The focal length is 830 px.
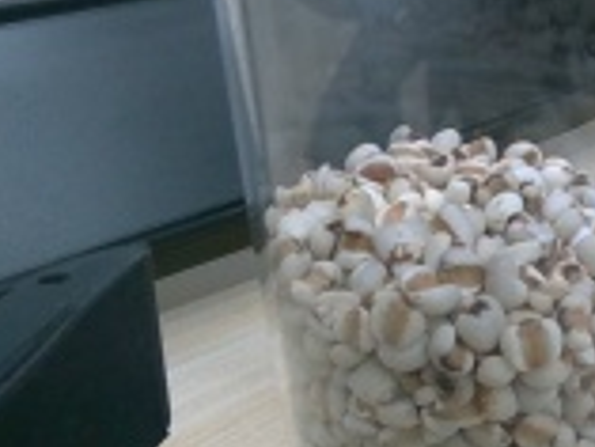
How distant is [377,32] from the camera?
8.1 cm

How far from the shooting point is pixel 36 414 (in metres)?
0.074

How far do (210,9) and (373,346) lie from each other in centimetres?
28.2

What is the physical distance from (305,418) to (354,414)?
0.040 ft

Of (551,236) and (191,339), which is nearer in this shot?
(551,236)

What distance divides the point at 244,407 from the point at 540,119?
0.386 ft

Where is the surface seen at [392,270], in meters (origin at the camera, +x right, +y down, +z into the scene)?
(0.011, 0.005, 0.094)

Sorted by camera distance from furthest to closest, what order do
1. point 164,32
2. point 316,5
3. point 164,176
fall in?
point 164,32 > point 164,176 > point 316,5

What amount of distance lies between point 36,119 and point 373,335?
21.2 centimetres

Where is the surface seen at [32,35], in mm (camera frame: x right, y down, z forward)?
(-100, -73, 346)

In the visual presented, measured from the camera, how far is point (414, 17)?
7.8 cm

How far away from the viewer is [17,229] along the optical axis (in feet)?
0.764

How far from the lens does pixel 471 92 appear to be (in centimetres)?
8.1

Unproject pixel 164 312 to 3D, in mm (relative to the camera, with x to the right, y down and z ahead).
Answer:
(-31, 22, 213)

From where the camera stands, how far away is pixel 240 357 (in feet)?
0.640

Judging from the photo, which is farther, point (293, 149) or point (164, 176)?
point (164, 176)

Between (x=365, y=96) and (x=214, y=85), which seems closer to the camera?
(x=365, y=96)

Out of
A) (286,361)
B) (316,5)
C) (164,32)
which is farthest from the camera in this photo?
(164,32)

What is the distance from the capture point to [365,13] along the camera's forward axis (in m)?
0.080

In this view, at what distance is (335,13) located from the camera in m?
0.082

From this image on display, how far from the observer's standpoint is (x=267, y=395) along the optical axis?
7.25 inches
